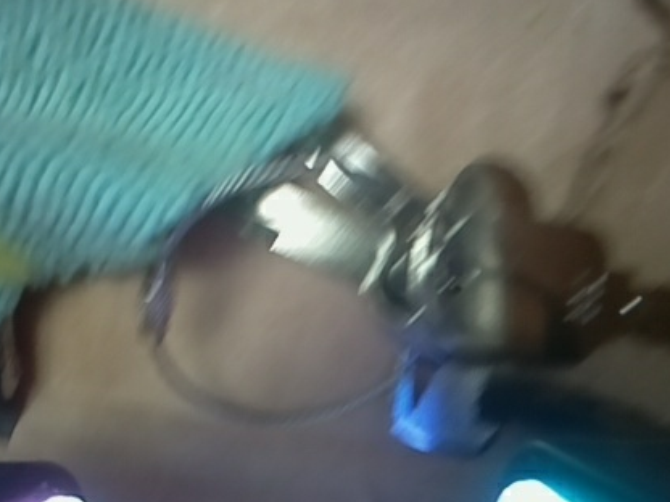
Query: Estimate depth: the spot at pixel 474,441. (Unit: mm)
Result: 93 mm or so.
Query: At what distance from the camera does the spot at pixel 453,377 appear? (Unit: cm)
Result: Roughly 9.1 cm.
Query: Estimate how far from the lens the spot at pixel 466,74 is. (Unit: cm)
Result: I'd estimate 8.9 cm.
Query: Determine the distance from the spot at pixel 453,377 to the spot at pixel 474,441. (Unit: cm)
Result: 1.3 cm
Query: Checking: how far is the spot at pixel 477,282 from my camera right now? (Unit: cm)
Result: 8.8 cm, roughly.
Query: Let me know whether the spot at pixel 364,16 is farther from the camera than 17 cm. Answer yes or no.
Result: No
